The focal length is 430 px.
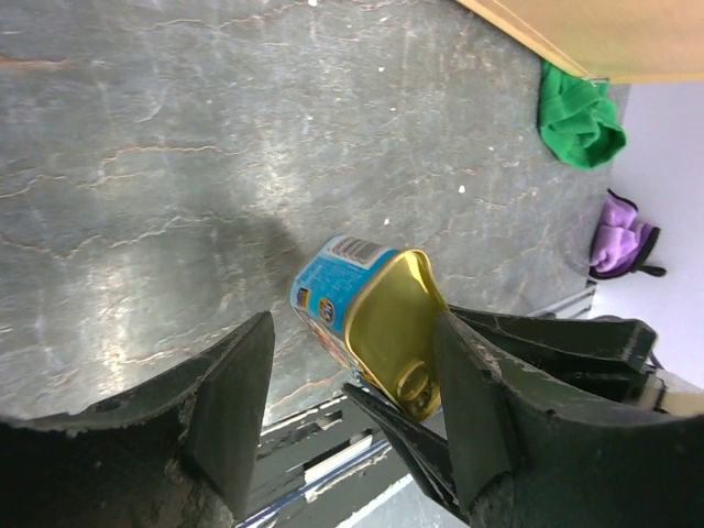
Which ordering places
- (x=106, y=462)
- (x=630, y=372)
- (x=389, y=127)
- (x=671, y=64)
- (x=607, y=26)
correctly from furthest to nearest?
(x=671, y=64) → (x=607, y=26) → (x=389, y=127) → (x=630, y=372) → (x=106, y=462)

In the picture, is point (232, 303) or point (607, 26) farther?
point (607, 26)

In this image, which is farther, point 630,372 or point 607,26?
point 607,26

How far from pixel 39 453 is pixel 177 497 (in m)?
0.03

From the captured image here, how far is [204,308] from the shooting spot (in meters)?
0.21

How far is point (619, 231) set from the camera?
0.68m

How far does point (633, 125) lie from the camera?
2.288 ft

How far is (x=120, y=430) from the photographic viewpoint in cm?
5.2

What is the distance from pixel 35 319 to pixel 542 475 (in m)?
0.18

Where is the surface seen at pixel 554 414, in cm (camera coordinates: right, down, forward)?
(2.9, 2.3, 6.4)

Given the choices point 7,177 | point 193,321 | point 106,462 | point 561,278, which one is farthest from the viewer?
point 561,278

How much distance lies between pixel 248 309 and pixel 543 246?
0.43 meters

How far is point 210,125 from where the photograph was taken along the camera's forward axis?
0.628 feet

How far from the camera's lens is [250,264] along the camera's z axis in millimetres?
224

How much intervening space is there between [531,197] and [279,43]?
0.35 m

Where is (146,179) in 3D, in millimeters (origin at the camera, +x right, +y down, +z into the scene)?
(-88, -35, 177)

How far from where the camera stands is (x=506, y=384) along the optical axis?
0.08 m

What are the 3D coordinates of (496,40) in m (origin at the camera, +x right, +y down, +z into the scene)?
(0.112, -0.182, 0.347)

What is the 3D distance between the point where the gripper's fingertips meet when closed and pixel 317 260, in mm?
63

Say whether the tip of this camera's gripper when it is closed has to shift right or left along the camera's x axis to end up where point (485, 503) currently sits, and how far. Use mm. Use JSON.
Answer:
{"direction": "right", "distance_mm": 29}

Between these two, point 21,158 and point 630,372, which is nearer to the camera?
point 21,158

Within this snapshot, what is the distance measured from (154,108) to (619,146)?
0.54 meters

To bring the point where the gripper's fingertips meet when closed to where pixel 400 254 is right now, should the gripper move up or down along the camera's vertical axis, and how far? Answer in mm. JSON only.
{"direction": "up", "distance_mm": 23}

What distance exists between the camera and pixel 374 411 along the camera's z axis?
0.21 meters

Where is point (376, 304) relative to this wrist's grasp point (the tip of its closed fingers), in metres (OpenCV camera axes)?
(0.010, -0.001, 0.038)

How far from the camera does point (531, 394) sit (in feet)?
0.26

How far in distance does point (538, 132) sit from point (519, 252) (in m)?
0.13
